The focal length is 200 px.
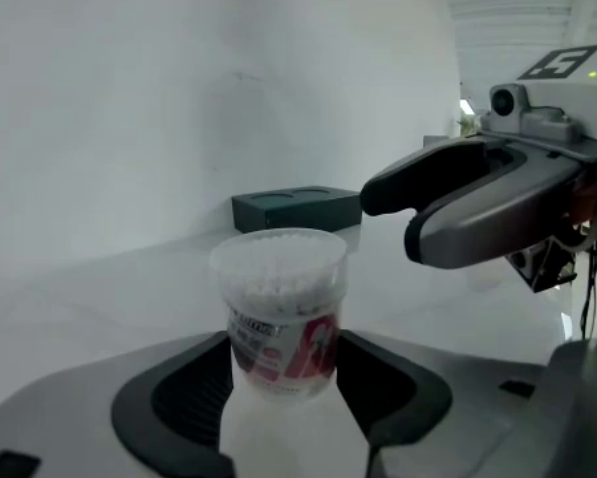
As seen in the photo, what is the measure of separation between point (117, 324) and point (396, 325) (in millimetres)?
276

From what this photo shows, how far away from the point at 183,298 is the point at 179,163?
24.4 cm

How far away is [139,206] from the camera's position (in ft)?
0.942

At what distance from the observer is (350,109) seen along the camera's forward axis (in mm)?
516

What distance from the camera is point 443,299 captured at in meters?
0.202

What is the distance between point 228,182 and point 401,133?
0.720 meters

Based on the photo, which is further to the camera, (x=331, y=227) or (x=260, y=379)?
(x=331, y=227)

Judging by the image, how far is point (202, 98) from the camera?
11.59 inches

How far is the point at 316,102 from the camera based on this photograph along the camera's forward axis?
1.446 feet

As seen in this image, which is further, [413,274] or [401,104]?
[401,104]

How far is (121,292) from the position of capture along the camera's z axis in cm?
19.4

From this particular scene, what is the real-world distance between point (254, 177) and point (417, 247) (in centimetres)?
39.0

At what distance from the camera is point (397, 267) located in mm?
270

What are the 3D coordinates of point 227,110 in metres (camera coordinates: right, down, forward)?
(-0.133, -0.246, 0.329)

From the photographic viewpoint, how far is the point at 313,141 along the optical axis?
472 mm

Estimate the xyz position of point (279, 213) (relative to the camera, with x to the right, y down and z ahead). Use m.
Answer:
(-0.029, -0.039, 0.299)

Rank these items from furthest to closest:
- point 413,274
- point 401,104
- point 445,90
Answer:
1. point 445,90
2. point 401,104
3. point 413,274

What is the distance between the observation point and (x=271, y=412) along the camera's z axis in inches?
4.06

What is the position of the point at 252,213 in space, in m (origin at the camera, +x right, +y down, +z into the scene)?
(-0.074, -0.042, 0.316)

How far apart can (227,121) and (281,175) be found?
0.549ft

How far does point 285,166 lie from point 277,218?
0.199 metres

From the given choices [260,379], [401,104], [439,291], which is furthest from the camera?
[401,104]

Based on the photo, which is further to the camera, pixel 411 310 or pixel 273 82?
pixel 273 82
